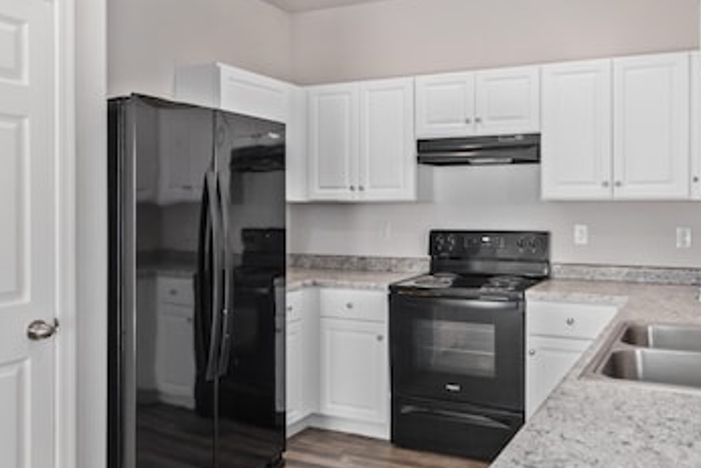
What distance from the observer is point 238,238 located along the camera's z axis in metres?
2.93

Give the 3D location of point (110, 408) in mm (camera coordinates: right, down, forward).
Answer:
(-885, 649, 2540)

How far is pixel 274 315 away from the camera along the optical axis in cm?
322

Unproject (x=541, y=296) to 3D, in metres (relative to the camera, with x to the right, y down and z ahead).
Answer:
(0.98, 0.32, 3.10)

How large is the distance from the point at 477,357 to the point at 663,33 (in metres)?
2.09

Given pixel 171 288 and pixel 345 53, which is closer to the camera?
pixel 171 288

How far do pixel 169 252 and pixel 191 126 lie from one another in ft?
1.72

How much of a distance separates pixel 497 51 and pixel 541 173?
931 mm

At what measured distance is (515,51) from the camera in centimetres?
372

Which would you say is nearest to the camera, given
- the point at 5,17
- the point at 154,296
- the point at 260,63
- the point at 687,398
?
the point at 687,398

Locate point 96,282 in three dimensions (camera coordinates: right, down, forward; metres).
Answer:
(-0.90, 0.17, 2.43)

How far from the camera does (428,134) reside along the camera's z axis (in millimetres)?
3647

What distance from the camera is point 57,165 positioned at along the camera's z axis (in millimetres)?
2244

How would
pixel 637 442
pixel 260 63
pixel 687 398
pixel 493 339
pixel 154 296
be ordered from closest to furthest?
pixel 637 442 < pixel 687 398 < pixel 154 296 < pixel 493 339 < pixel 260 63

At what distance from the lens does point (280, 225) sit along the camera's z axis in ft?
10.7

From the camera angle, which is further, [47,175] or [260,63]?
[260,63]

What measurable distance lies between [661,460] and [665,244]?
262 cm

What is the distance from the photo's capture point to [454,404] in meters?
3.35

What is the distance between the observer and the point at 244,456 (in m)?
3.01

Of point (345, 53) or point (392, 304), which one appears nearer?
point (392, 304)

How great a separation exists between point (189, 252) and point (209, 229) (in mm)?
142

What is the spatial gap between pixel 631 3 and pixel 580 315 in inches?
72.0

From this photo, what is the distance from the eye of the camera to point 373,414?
3.63 meters
